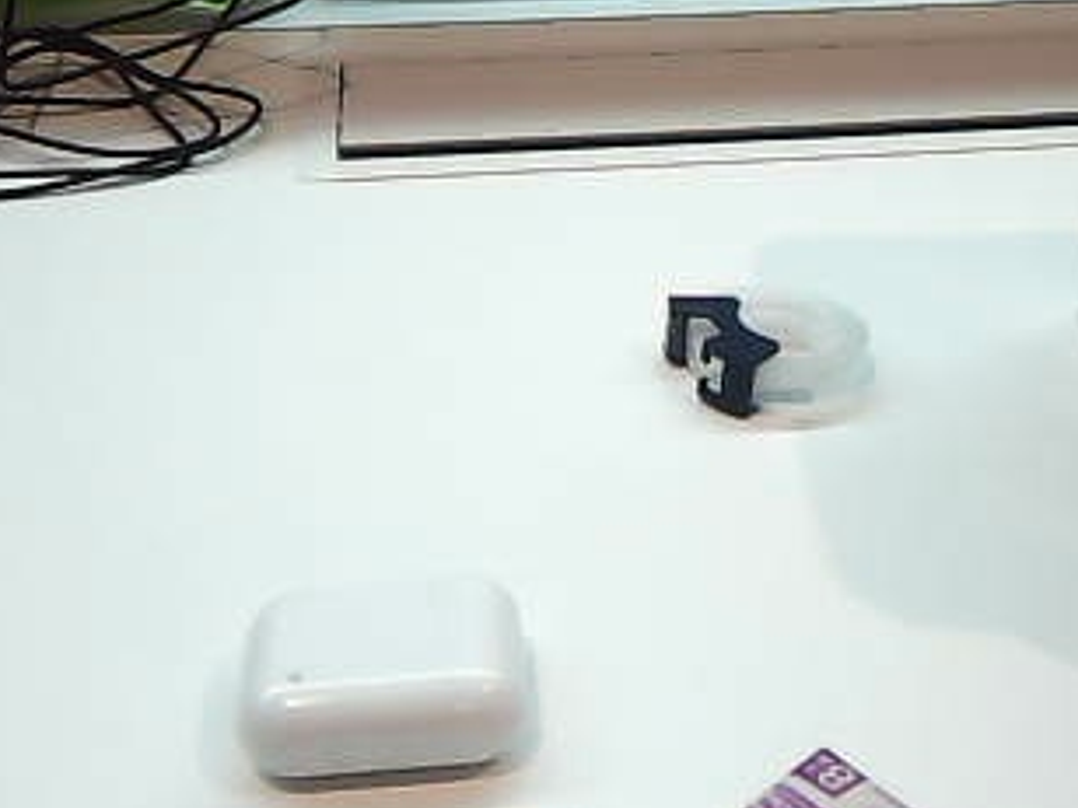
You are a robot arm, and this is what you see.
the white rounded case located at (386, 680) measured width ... 38 millimeters
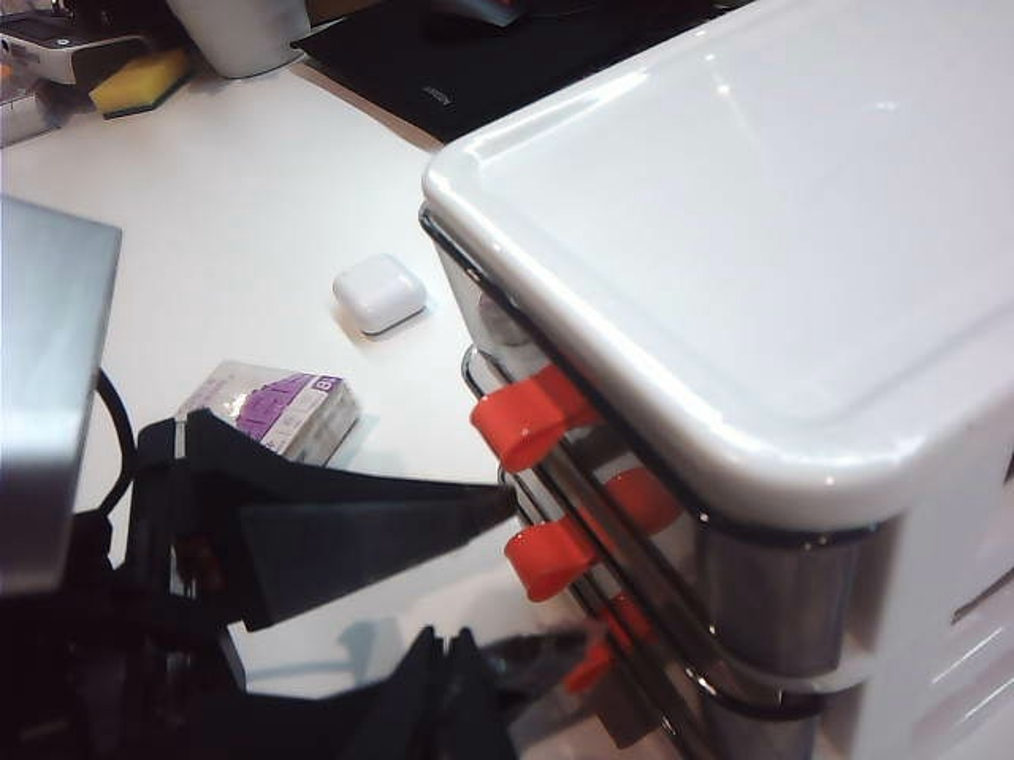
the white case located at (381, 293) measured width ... 40 millimeters
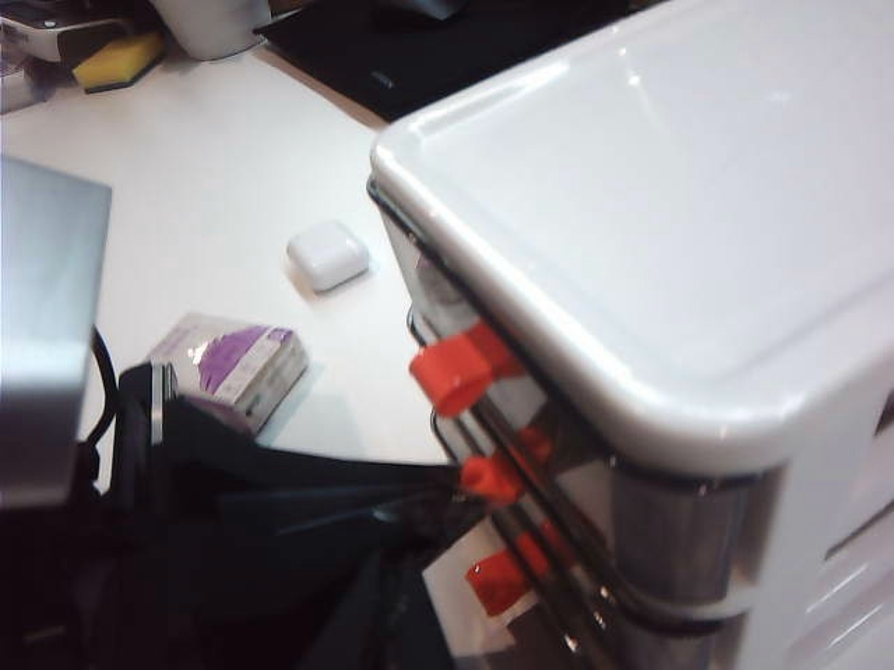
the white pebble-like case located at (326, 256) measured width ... 40 millimeters
